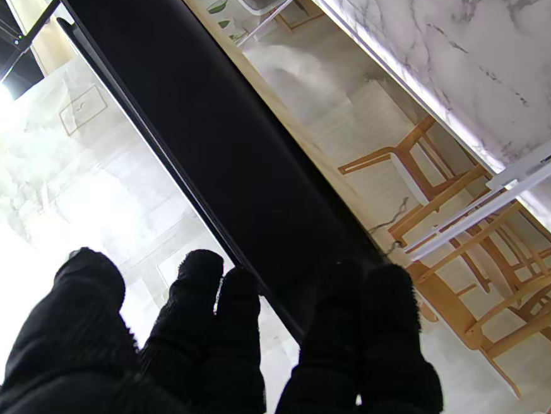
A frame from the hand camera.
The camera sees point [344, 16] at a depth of 0.51 m.
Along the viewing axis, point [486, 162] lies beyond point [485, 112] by 0.06 m.
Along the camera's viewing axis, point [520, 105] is 0.34 m out.
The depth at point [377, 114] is 0.78 m.
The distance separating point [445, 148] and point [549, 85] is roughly 0.48 m.
